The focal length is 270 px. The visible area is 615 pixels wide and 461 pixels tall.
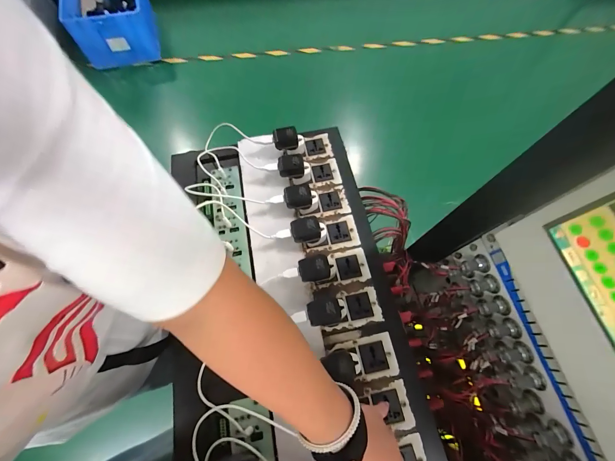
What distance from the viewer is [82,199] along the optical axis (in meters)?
0.131

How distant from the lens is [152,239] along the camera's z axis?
0.503ft

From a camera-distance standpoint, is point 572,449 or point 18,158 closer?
point 18,158

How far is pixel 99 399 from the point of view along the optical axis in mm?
393

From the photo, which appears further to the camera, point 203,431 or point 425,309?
point 425,309

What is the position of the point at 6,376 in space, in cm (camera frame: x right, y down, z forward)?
(-20.0, 9.7, 18.0)

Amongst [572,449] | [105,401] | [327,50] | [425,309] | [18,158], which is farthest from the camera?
[327,50]

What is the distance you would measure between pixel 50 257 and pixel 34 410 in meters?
0.160

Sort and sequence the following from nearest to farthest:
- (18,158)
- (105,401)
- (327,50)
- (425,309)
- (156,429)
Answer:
(18,158), (105,401), (425,309), (156,429), (327,50)

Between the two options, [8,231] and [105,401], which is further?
[105,401]

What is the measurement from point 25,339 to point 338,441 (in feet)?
0.854

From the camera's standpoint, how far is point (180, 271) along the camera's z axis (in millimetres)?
167

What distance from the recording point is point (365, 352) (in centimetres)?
43.6

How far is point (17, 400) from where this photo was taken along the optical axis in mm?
195

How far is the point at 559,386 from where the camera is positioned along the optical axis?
0.348 meters

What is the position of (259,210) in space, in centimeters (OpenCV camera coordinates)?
(-9.5, -4.0, 53.6)

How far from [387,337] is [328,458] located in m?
0.218

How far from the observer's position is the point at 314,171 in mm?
574

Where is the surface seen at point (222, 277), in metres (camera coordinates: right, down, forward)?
(-0.066, 0.037, 0.211)

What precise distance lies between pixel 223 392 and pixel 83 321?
0.240m

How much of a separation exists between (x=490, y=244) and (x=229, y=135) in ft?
1.750

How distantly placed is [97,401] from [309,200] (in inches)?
17.58

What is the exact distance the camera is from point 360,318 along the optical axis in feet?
1.500
